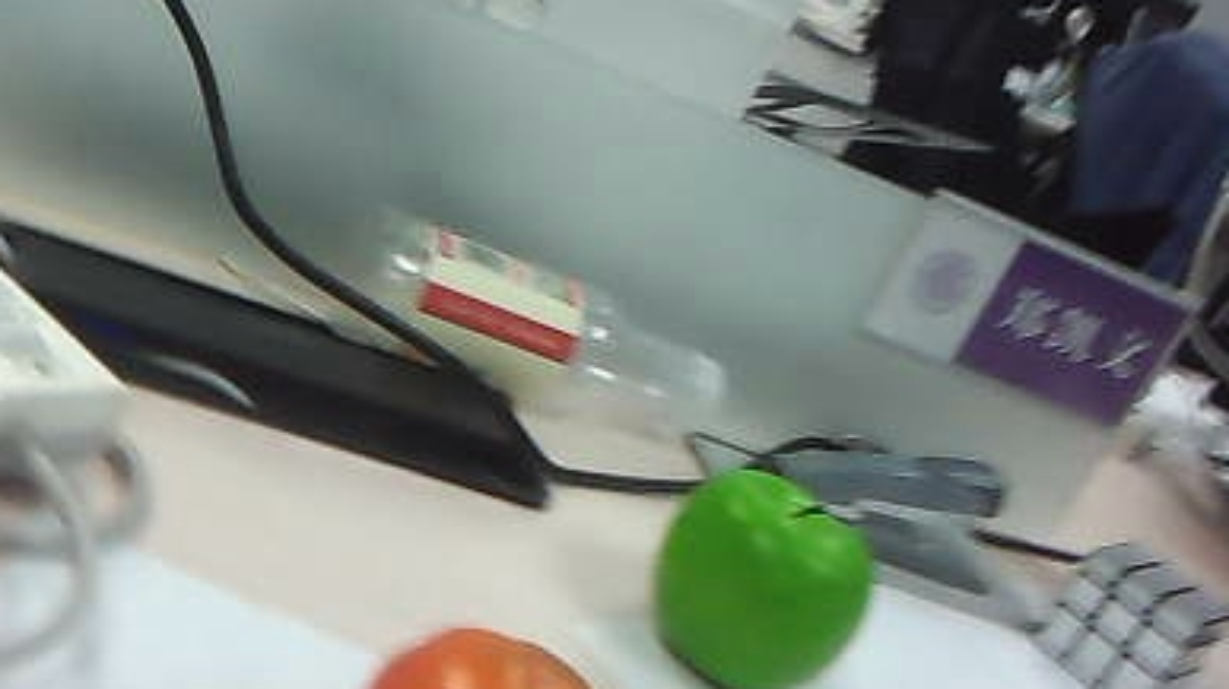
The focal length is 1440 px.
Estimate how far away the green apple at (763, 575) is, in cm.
53.9
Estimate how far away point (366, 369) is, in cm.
64.0
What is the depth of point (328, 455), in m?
0.584
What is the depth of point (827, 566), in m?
0.528
